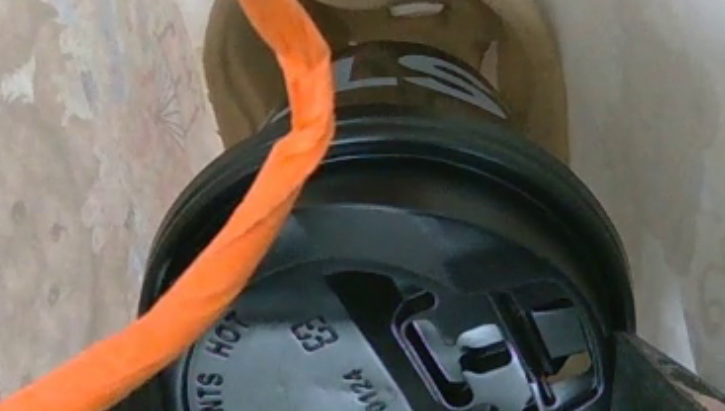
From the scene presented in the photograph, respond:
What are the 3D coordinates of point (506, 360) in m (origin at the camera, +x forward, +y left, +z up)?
(0.138, -0.024, -0.025)

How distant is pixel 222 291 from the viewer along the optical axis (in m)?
0.129

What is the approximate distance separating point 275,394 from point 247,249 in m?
0.029

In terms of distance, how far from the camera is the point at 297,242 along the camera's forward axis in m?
0.130

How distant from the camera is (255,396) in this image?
14.3cm

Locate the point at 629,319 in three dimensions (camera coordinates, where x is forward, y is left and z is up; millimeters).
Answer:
(137, -44, -19)

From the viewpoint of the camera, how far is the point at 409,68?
179mm

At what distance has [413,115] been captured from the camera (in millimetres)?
139

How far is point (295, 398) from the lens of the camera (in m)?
0.143

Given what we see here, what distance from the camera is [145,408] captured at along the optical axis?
12.8cm

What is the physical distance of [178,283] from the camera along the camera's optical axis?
0.435 ft

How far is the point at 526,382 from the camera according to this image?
0.457 feet

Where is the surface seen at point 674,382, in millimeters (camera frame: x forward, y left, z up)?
(114, -43, -24)
